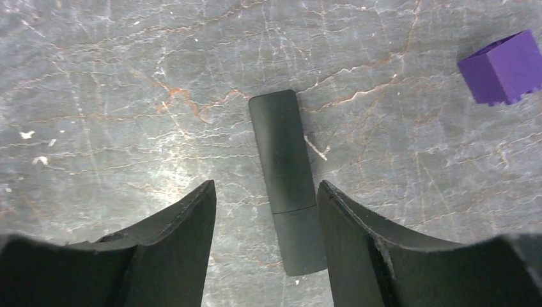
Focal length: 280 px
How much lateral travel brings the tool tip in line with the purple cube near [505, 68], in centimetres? Right: 16.5 cm
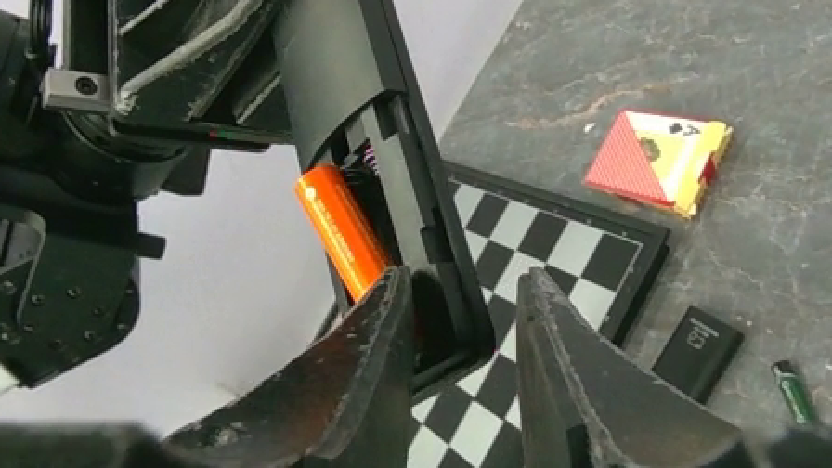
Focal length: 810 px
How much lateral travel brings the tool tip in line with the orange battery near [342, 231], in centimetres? Left: 2.4 cm
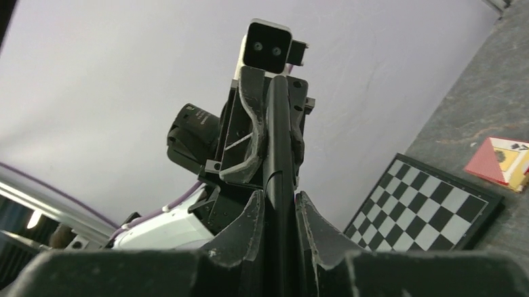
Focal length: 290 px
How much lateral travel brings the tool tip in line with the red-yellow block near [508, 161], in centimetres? Right: 29.8 cm
